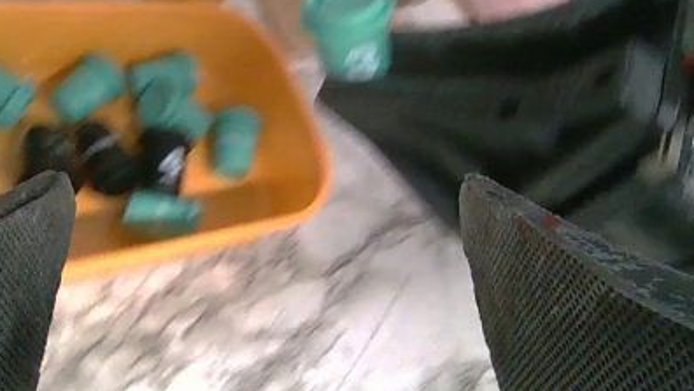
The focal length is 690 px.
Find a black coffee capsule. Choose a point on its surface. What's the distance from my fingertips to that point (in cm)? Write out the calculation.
Where the fingertips would meet: at (242, 188), depth ≈ 15.0 cm
Black coffee capsule: at (109, 165), depth ≈ 39.8 cm
Ahead = object depth − fingertip depth = 39.8 − 15.0 = 24.8 cm
Right of the fingertips ≈ -8.7 cm
Down from the fingertips ≈ 1.7 cm
Total distance = √(ahead² + right² + down²) = √(24.8² + (-8.7)² + 1.7²) = 26.3 cm
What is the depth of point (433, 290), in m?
0.51
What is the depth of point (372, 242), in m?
0.51
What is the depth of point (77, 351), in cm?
36.8
